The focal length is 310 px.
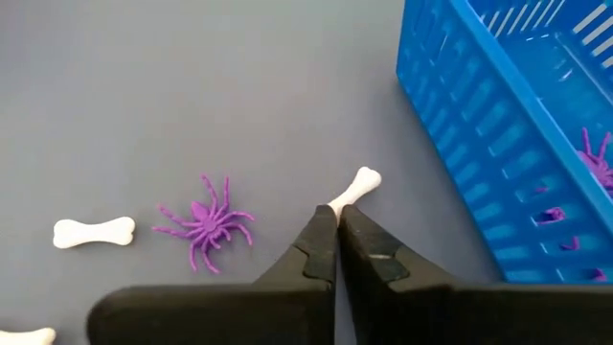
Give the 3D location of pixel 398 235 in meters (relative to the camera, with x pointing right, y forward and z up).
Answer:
(0.033, 0.112, -0.023)

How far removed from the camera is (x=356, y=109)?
0.132 m

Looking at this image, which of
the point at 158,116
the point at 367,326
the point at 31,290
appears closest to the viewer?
the point at 367,326

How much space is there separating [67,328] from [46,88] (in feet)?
0.310

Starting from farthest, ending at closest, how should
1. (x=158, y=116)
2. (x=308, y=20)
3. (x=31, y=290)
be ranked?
(x=308, y=20)
(x=158, y=116)
(x=31, y=290)

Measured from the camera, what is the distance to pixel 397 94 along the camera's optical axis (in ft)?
0.445

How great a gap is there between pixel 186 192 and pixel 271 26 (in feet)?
0.286

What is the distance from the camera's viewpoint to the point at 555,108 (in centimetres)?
13.3

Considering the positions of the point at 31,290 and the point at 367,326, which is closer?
the point at 367,326

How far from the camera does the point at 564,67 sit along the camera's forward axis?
0.141 meters

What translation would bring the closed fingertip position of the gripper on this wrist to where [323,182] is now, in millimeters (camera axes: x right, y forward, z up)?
(-5, 9, 14)

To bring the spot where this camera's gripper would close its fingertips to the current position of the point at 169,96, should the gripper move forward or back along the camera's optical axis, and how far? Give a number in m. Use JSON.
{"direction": "forward", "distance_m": 0.020}

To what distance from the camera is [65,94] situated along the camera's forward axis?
12.7 cm

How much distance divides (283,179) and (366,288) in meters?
0.056

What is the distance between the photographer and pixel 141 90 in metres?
0.130

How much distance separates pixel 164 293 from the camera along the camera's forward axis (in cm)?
3.5

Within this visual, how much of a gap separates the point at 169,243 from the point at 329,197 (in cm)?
5.8

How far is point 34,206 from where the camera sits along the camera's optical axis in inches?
4.31

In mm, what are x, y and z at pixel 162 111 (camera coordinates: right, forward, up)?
(-59, 127, 24)

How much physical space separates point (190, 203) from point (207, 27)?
0.279 feet

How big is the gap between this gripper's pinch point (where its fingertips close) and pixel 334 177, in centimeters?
1.9

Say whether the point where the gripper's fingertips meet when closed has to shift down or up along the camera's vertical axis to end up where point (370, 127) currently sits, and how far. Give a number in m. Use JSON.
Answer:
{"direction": "up", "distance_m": 0.036}

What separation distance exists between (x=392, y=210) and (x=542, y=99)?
0.283 ft

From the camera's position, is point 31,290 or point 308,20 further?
point 308,20

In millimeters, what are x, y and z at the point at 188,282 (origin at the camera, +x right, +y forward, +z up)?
(-39, 102, -36)

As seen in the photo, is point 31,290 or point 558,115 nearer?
point 31,290

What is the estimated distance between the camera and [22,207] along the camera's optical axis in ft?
0.358
